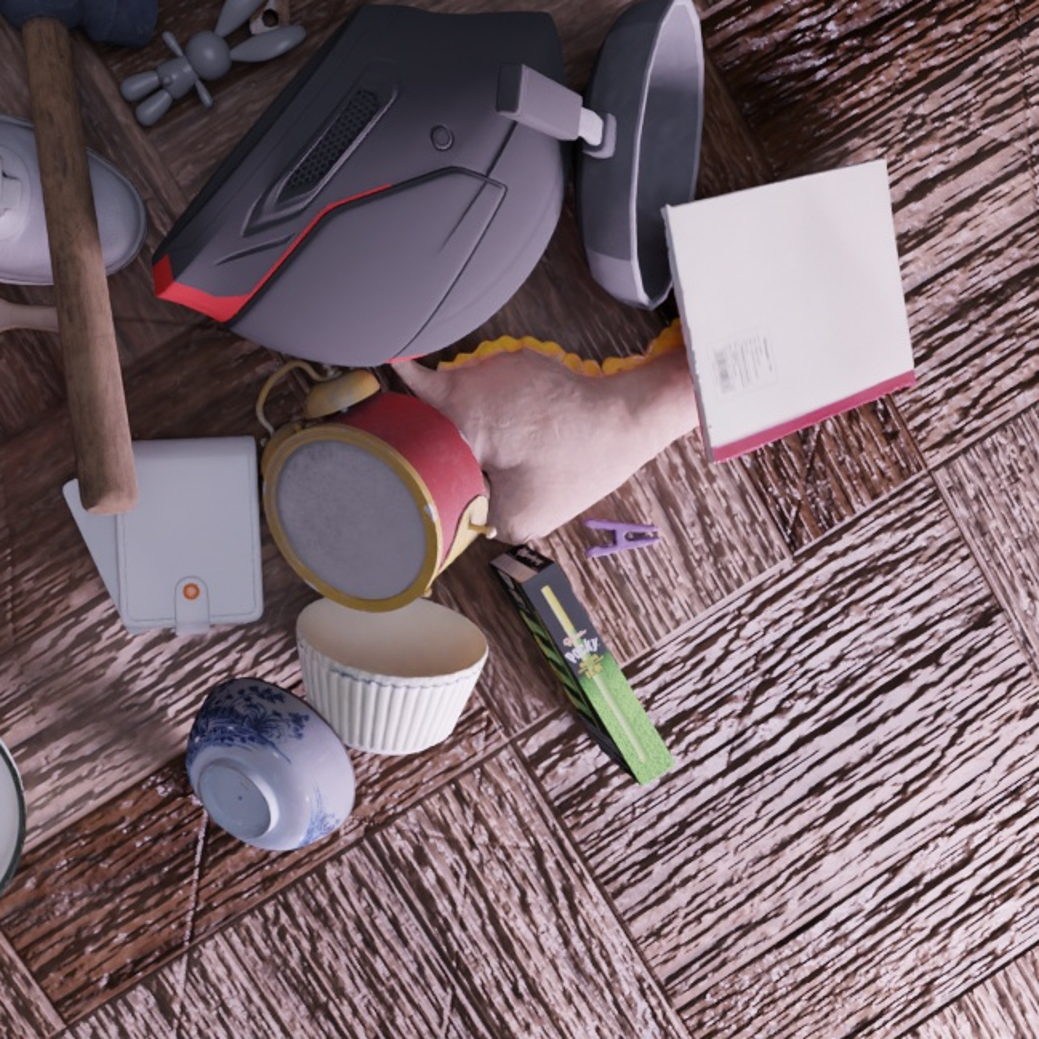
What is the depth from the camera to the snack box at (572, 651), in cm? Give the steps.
Opposite edges: (515, 547), (653, 781)
Real size parallel to the image plane ~ 16.9 cm
Size in pixels = sqrt((653 - 515)**2 + (781 - 547)**2) = 272 px
Focal length ~ 1470 px
Distance from the camera = focal length * real size / size in pixels = 1470 * 16.9 / 272 = 91.3 cm
